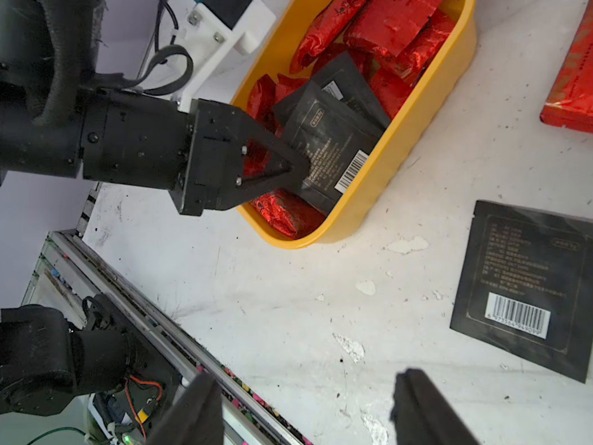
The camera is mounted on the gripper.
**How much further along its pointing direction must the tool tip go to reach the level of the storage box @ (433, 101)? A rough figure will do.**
22 cm

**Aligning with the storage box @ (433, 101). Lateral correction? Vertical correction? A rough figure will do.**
Right 9 cm / up 1 cm

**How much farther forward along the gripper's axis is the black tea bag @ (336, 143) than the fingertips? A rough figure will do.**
22 cm

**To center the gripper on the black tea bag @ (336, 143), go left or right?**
Right

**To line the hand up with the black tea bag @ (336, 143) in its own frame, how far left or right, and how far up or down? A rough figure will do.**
Right 2 cm / down 3 cm

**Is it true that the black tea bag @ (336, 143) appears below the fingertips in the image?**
No

